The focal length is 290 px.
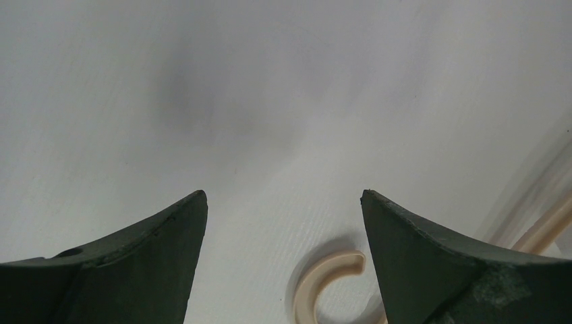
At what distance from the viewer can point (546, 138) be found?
214 millimetres

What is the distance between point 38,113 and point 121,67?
0.053m

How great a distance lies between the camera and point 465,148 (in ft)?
0.672

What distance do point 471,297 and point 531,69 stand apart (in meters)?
0.220

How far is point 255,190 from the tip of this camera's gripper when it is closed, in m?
0.041

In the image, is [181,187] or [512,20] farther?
[512,20]

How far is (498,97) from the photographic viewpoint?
0.205 meters

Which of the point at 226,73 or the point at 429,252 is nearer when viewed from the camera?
the point at 429,252

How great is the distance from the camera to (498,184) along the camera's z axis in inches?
8.33

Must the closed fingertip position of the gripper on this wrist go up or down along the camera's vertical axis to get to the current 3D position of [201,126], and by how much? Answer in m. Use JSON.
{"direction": "up", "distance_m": 0.040}

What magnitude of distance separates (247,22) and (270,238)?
136mm

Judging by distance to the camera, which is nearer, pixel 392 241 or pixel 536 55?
pixel 392 241

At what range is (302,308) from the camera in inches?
7.77

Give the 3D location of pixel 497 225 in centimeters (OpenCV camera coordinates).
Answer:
(15.7, 4.7, 21.4)

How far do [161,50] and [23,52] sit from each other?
0.239 feet

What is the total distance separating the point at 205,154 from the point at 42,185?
9.4cm

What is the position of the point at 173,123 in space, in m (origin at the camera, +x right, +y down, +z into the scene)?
(-0.069, -0.024, 0.174)

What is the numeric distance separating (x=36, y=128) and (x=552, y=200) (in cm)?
35.4

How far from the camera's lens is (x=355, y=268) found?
0.657ft

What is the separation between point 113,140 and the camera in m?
0.170

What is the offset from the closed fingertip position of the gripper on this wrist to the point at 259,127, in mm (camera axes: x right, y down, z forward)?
(-16, -40, 33)

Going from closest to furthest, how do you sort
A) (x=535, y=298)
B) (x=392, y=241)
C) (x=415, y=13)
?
1. (x=535, y=298)
2. (x=392, y=241)
3. (x=415, y=13)

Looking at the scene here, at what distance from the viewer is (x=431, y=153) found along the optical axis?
0.660ft

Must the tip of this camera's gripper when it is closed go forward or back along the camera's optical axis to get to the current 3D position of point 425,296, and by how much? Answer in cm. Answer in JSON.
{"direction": "back", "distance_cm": 6.5}

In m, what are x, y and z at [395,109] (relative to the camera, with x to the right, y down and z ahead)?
(0.073, -0.036, 0.195)

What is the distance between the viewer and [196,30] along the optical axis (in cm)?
17.2

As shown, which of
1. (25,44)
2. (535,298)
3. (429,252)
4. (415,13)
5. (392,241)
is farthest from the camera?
(415,13)
